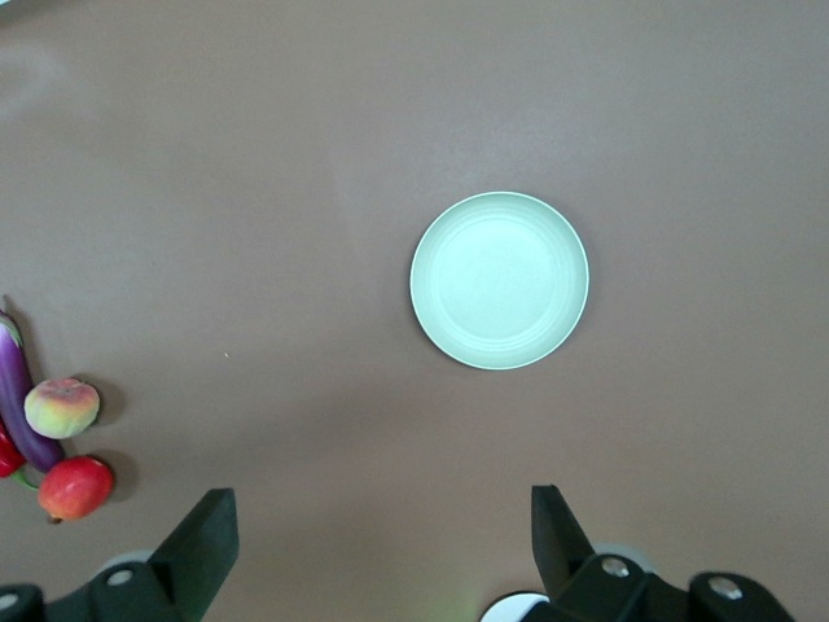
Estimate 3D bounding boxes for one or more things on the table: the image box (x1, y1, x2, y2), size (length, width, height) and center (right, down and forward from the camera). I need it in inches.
light green plate: [411, 192, 589, 369]; [8.7, 8.6, 0.8]; [4.2, -1.5, 25.4] in

